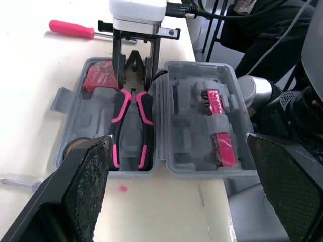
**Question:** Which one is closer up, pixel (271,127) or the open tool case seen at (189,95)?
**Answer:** open tool case seen at (189,95)

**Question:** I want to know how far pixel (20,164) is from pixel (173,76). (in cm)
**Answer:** 23.6

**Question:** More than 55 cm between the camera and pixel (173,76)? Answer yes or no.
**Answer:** No

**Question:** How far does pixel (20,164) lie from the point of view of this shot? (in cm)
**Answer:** 23.4

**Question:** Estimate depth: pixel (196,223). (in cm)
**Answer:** 21.0

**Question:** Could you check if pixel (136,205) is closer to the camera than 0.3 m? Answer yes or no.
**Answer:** Yes

